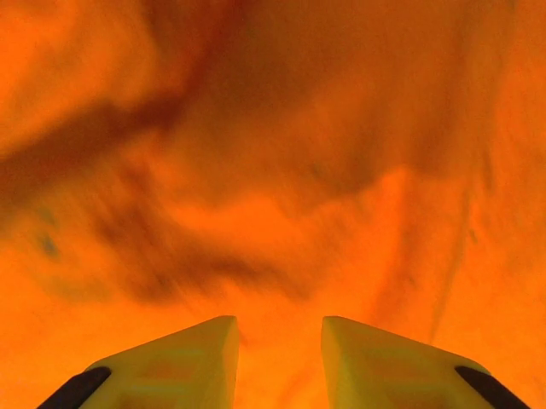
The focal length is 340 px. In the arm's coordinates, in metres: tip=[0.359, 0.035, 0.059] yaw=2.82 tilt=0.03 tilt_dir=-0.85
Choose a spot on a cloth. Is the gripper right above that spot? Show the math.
Cloth: at (282, 187)
Going straight down, the gripper lands at: (281, 245)
Offset right in the picture ≈ 0.000 m
Offset up in the picture ≈ 0.025 m
Picture right, in the arm's axes = (cos(yaw), sin(yaw)) = (cos(2.82), sin(2.82)) = (-0.949, 0.316)
Picture up, in the arm's axes = (-sin(yaw), cos(yaw)) = (-0.316, -0.949)
Move = offset right × picture right + offset up × picture up = 0.000 × (-0.949, 0.316) + 0.025 × (-0.316, -0.949) = (-0.008, -0.024) m
New position = tip + move = (0.359, 0.035) + (-0.008, -0.024) = (0.351, 0.011) m
Length of the move = √((-0.008)² + (-0.024)²) = 0.025 m
Lined up (within 0.02 m)? 0.025 ≥ 0.02, so no
